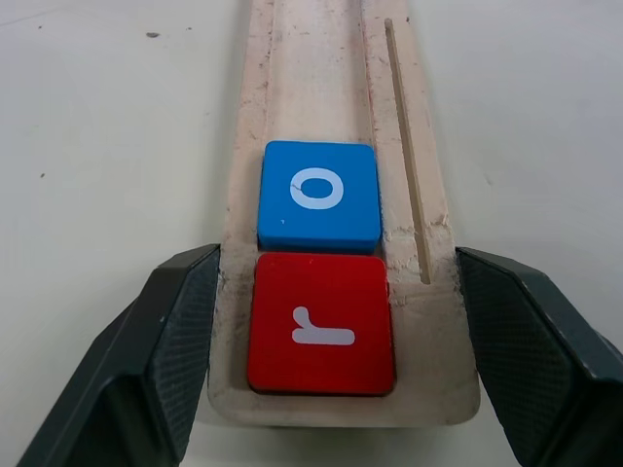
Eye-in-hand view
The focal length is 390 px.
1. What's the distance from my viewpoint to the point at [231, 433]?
3.6 inches
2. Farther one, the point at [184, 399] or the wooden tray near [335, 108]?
the wooden tray near [335, 108]
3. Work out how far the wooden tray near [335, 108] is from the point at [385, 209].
1.7 inches
